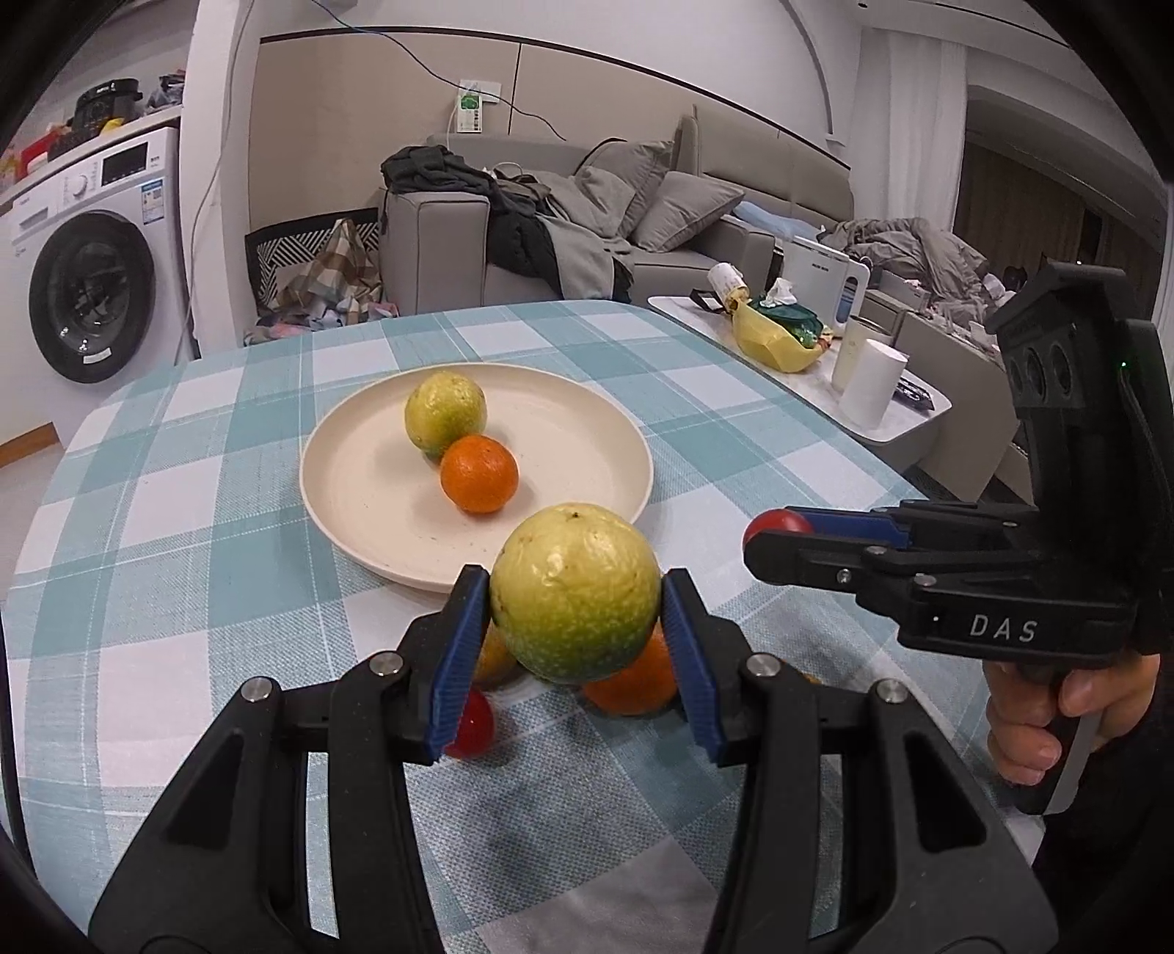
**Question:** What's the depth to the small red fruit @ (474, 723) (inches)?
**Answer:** 4.9 inches.

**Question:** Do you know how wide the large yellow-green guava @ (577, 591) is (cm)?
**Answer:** 4.4 centimetres.

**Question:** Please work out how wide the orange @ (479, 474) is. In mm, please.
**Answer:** 40 millimetres.

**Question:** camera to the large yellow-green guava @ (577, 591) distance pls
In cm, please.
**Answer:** 10.0 centimetres.

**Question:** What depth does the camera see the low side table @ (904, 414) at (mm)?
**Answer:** 658 millimetres.

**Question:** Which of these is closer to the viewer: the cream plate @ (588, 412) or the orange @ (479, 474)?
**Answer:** The orange.

